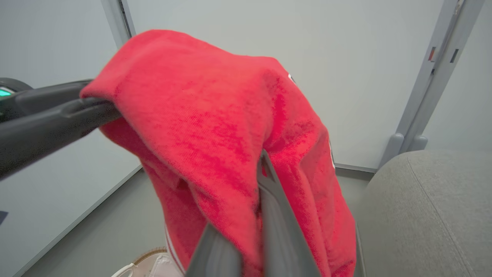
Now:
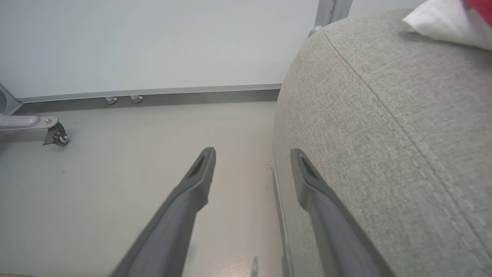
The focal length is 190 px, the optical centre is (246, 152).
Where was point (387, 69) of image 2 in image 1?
[442, 197]
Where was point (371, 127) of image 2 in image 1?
[431, 224]
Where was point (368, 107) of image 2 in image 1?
[430, 214]
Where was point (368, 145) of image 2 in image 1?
[428, 232]
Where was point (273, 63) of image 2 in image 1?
[358, 152]
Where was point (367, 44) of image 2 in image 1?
[434, 179]
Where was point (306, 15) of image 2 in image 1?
[391, 126]
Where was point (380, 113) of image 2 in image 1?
[436, 219]
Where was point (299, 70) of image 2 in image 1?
[389, 178]
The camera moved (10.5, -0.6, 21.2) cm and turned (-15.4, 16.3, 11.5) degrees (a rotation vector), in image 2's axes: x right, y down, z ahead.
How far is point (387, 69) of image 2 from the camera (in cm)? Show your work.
Match in image 1: (442, 197)
Lens distortion: too large to triangulate
Depth: about 13.6 cm
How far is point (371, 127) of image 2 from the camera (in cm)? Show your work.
Match in image 1: (431, 224)
Lens distortion: too large to triangulate
Depth: about 12.1 cm
